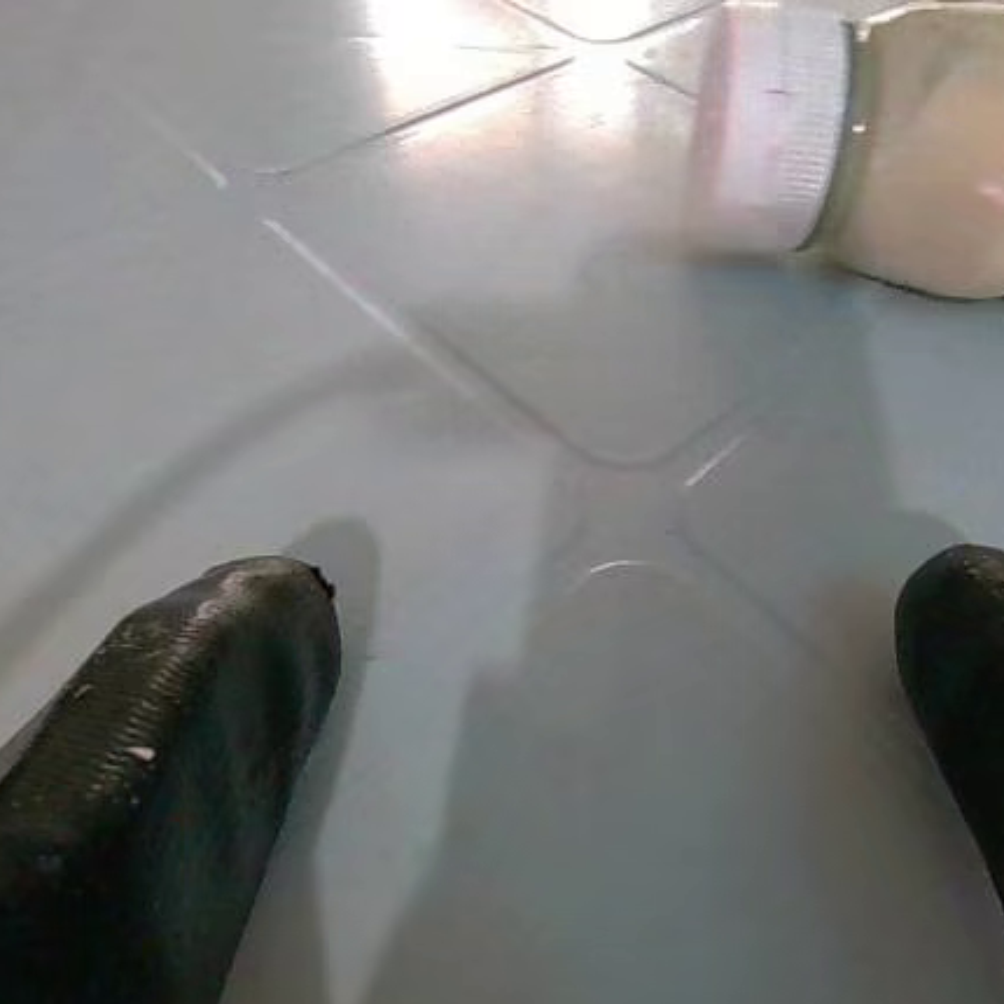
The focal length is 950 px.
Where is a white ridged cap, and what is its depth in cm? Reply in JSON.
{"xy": [774, 94], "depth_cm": 14.2}
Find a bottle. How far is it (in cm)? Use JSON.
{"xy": [965, 150], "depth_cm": 14.1}
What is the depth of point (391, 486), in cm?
13.4
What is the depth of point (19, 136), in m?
0.197
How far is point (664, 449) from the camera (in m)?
0.143
